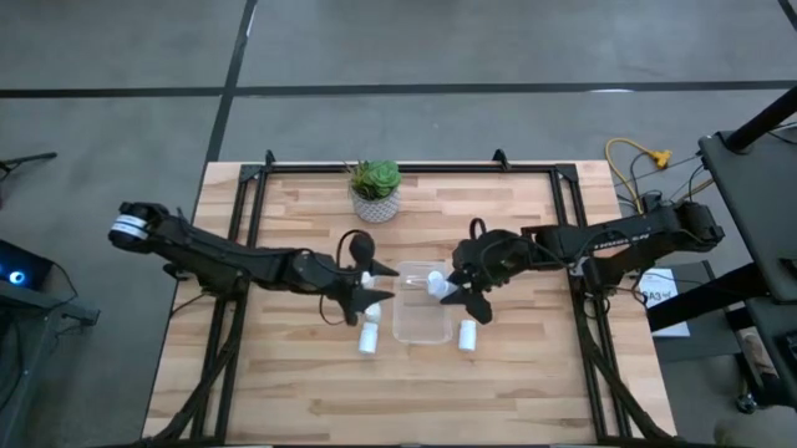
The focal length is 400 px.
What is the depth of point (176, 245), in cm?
67.5
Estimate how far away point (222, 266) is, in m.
0.903
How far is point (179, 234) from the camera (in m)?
0.676
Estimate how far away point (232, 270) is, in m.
0.926
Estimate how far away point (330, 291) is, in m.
0.773
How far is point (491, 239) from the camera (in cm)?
69.7
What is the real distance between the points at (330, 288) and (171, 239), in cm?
28.9
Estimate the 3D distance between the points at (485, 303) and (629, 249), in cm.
34.0
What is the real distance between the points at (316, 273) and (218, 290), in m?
0.351
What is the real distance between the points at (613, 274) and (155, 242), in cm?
90.7
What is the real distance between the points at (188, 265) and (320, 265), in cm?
31.9
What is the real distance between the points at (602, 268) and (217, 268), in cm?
86.7
